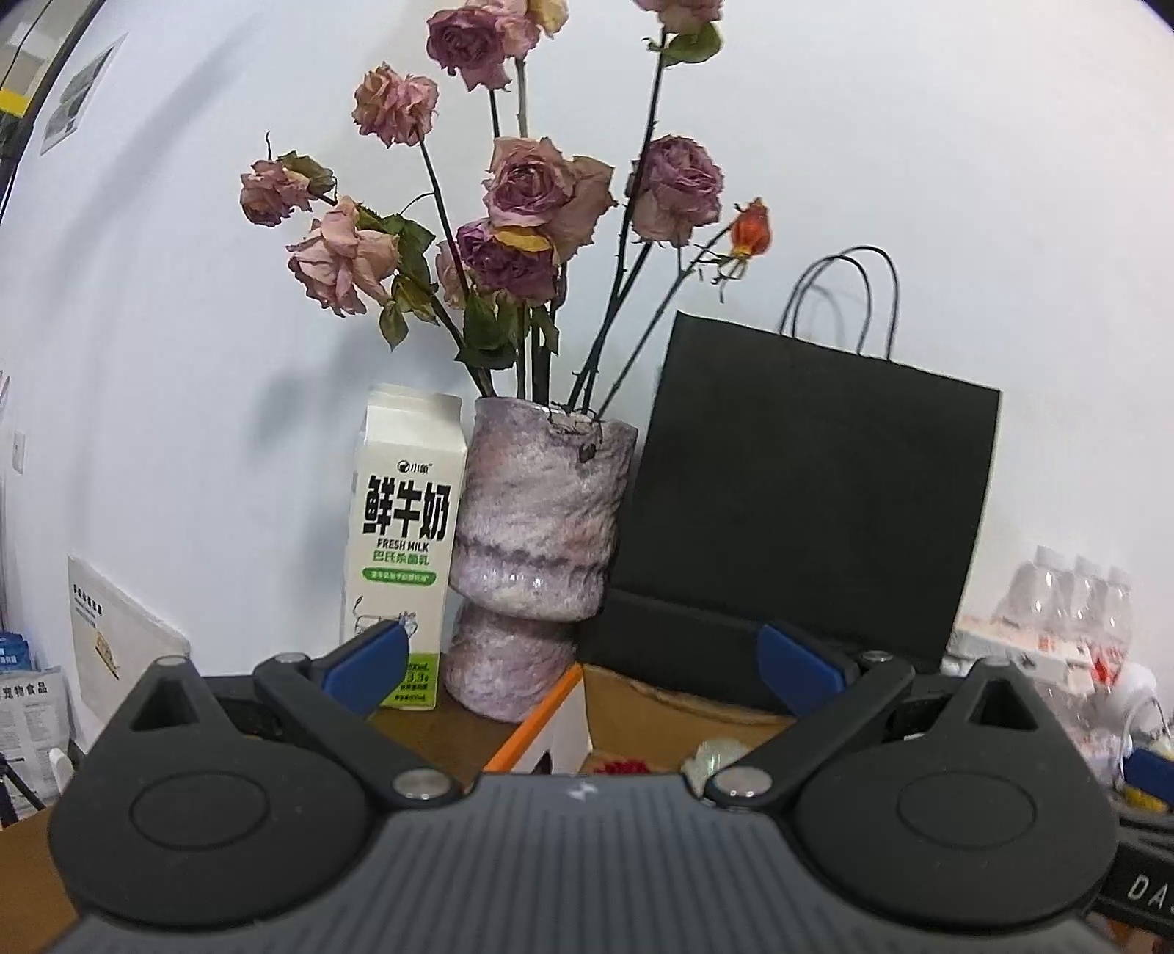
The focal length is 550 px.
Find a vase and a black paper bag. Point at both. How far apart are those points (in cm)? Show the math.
Vase: at (544, 472), depth ≈ 36.5 cm
Black paper bag: at (813, 485), depth ≈ 34.7 cm
Offset across the image ≈ 18.1 cm
Depth offset = 36.5 − 34.7 = 1.8 cm
Total distance = √(offset across the image² + depth offset²) = √(18.1² + 1.8²) = 18.2 cm
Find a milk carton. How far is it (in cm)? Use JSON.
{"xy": [409, 468], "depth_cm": 35.3}
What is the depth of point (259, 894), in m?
0.035
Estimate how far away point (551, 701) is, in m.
0.301
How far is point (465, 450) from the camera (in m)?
0.369
